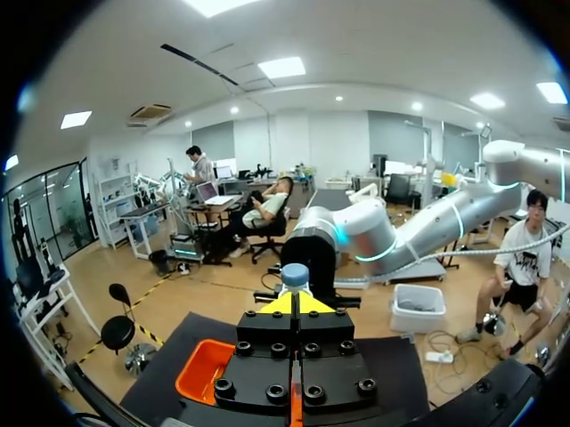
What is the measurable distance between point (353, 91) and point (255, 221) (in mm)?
3037

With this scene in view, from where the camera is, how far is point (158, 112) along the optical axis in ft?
8.404

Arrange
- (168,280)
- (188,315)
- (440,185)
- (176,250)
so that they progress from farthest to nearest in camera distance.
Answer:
(440,185), (176,250), (168,280), (188,315)

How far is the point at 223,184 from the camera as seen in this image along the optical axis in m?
4.842

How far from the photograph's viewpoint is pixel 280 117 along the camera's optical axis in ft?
14.153

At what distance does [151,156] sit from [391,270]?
18.409 feet

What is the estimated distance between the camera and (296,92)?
3.001 meters

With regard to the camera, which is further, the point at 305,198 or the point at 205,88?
the point at 305,198

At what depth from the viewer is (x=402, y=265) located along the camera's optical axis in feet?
1.108

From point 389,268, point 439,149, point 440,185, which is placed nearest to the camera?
point 389,268

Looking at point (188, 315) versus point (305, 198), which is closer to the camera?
point (188, 315)

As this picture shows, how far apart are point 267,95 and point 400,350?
13.049 ft

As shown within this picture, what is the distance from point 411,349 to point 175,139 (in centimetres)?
644.9

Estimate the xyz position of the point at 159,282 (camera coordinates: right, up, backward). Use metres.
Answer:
(-1.624, -0.729, -1.787)

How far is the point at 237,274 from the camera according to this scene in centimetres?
202.2

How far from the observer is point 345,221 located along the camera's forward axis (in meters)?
0.357

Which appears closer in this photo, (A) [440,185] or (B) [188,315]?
(B) [188,315]

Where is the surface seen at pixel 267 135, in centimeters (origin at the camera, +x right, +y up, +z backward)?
(-70.7, 233.9, -468.0)

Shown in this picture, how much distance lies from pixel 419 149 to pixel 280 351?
5.739 metres

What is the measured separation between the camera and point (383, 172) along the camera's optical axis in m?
4.241

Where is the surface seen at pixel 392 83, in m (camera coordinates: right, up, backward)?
(1.729, 2.454, -2.308)

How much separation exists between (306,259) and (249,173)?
177.72 inches

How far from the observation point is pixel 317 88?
279.6 cm
